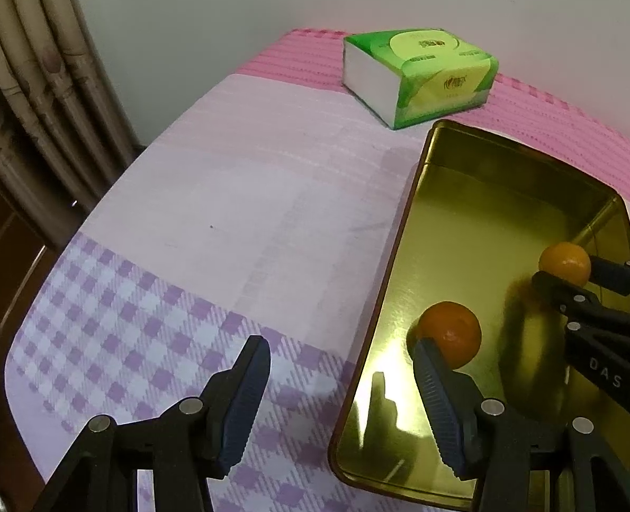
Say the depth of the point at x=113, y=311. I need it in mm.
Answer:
197 mm.
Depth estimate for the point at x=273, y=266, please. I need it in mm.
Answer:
209 mm.
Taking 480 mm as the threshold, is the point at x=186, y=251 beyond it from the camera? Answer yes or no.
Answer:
No.
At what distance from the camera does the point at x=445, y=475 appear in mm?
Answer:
138 mm.
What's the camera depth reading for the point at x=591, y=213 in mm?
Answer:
202 mm.
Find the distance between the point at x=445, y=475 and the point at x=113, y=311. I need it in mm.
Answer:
236 mm.
